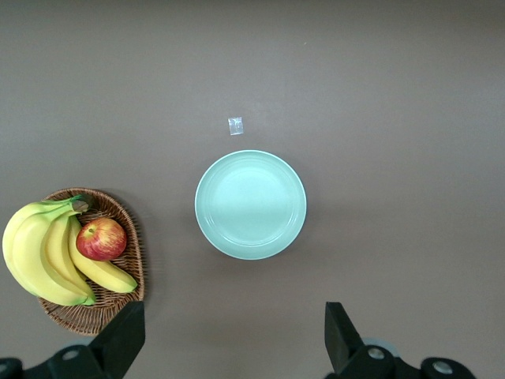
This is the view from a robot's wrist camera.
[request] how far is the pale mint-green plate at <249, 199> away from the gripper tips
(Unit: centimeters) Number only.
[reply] 39.9
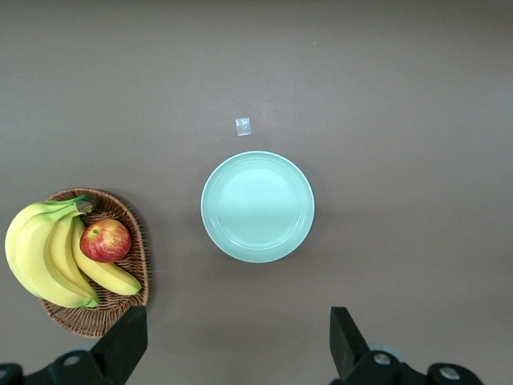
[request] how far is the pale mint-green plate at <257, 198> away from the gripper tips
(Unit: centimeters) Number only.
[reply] 39.8
